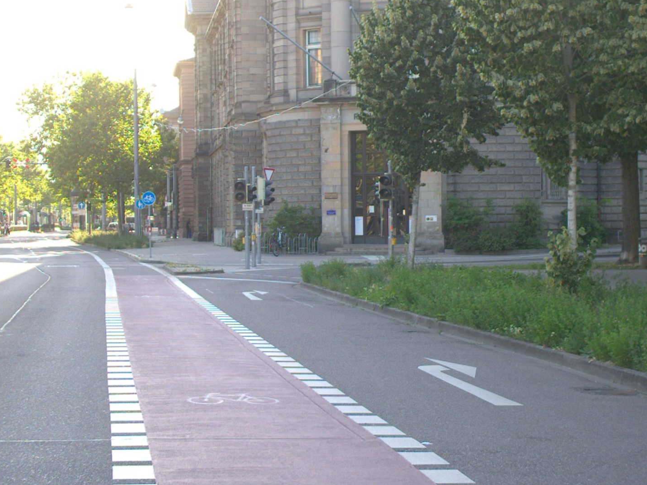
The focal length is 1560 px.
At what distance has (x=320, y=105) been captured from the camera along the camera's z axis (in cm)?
7157

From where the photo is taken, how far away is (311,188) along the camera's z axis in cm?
7190

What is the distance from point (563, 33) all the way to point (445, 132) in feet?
42.8

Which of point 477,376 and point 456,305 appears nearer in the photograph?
point 477,376

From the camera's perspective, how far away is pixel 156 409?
41.1 ft

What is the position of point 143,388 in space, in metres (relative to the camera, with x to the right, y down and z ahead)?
(-1.64, 1.32, 14.15)

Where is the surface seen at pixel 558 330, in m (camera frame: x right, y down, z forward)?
(2.82, 1.06, 18.74)

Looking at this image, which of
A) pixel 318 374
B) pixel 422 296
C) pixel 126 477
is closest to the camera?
pixel 126 477

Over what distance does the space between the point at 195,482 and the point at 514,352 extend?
36.7ft

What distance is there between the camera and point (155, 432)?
1126 centimetres

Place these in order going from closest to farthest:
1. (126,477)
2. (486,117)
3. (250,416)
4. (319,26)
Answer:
(126,477) → (250,416) → (486,117) → (319,26)

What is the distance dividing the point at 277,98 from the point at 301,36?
22.7ft

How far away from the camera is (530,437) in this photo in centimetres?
1138

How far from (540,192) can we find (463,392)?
55698 millimetres

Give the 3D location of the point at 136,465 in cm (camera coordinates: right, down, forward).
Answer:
(-115, 137, 957)

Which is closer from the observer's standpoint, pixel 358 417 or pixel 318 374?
pixel 358 417

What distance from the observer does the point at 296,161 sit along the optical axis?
238 feet

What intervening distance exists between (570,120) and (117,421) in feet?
44.7

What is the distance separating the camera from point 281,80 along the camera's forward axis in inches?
3017

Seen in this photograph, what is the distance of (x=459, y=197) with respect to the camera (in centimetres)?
6778

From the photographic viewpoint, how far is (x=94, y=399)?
1321 cm

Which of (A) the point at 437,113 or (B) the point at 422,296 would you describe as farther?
(A) the point at 437,113

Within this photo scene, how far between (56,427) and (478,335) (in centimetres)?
1157
